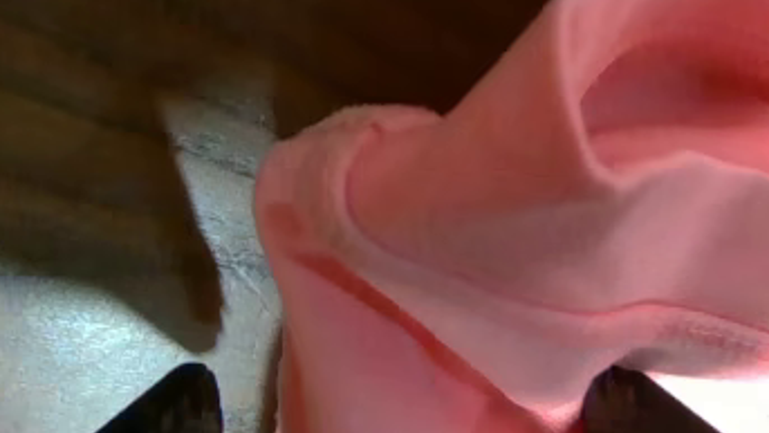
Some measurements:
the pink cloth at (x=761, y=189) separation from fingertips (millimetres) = 56
